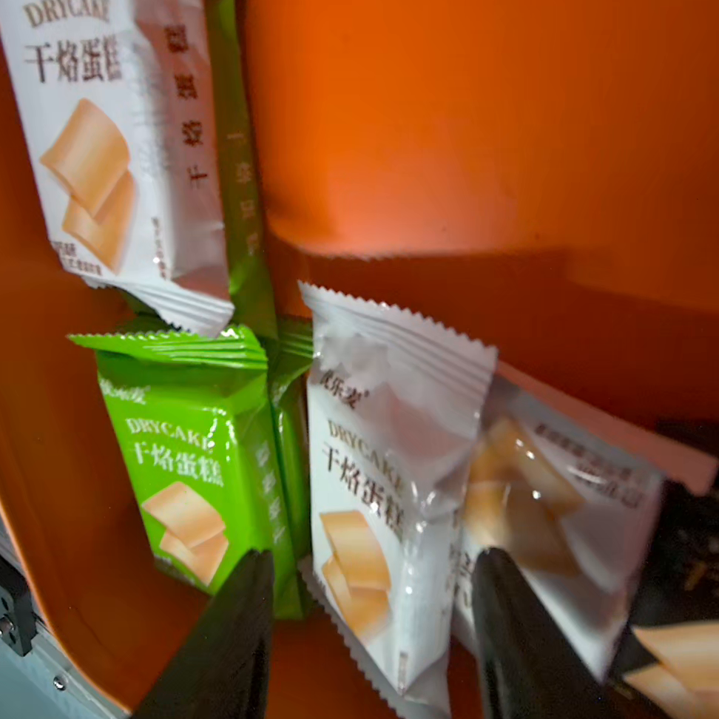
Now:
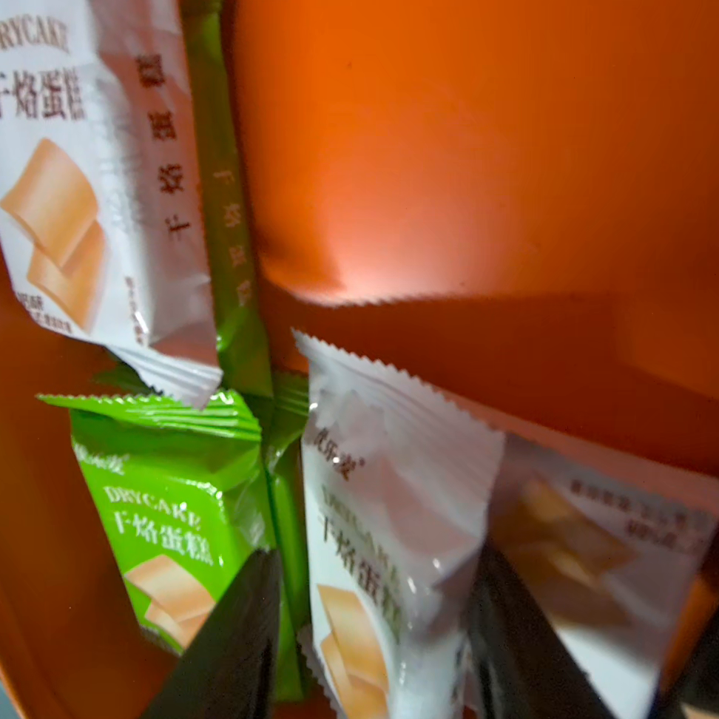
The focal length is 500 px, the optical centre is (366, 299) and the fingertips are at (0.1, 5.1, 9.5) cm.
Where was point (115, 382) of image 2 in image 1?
[137, 323]
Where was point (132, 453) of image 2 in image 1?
[152, 384]
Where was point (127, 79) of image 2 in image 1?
[158, 44]
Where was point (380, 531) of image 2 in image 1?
[385, 447]
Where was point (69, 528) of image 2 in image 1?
[92, 464]
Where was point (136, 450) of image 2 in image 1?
[156, 382]
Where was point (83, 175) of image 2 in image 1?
[117, 129]
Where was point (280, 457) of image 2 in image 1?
[284, 392]
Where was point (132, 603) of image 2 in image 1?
[147, 534]
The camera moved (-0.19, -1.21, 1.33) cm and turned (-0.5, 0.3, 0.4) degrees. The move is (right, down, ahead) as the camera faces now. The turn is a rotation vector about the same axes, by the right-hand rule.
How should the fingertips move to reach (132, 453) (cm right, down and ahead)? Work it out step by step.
Match in image 1: (152, 384)
Lens distortion: small
With the camera's turn undone = (152, 384) rotated by (0.5, -0.3, -0.4) degrees = (150, 381)
Parallax in y = 381 − 453 = -72 px
Pixels from centre = 381 − 299 = 82 px
Depth = (focal length × move down − pixels from centre × move ahead) ÷ parallax = (500 × (-1.21) − 82 × 1.33) ÷ (-72) = (-605 − 109.06) ÷ (-72) = -714.06 ÷ (-72) = 9.9 cm
Right of the camera ≈ -4.7 cm
Down from the camera ≈ 2.8 cm
Offset = (right, down, depth) − fingertips = (-4.7, 2.8, 9.9) − (0.1, 5.1, 9.5) = (-4.8, -2.3, 0.4) cm
If I closed now, would that point be between the fingertips? maybe
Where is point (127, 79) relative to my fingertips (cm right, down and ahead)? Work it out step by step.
Match in image 1: (158, 44)
Lens distortion: small, but non-square pixels can throw off triangulation
Estimated depth ≈ 7.7 cm
Right of the camera ≈ -3.7 cm
Down from the camera ≈ -3.2 cm
Offset = (right, down, depth) − fingertips = (-3.7, -3.2, 7.7) − (0.1, 5.1, 9.5) = (-3.8, -8.3, -1.8) cm
If I closed now, would that point be between the fingertips? no
